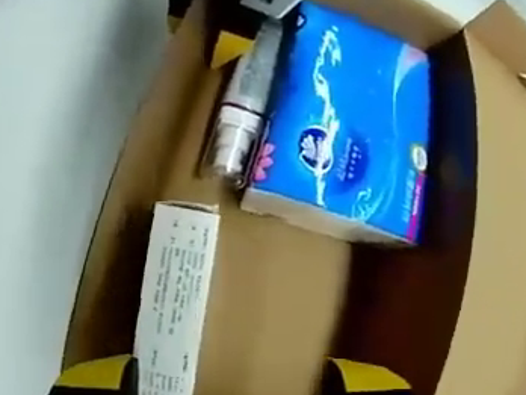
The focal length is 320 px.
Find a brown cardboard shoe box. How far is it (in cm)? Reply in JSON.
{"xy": [478, 312], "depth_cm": 10.9}
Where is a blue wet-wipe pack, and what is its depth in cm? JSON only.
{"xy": [340, 161], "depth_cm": 14.4}
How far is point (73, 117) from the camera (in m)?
0.20
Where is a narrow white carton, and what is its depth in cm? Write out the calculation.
Location: (183, 239)
Edges: (137, 323), (202, 333)
Apparent span = √((202 − 137)² + (333 − 323)²) = 66 px
True span ≈ 2.5 cm
Depth = focal length × true span ÷ apparent span = 320 × 2.5 ÷ 66 = 12.1 cm
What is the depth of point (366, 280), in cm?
19.5
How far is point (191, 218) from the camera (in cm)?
12.2
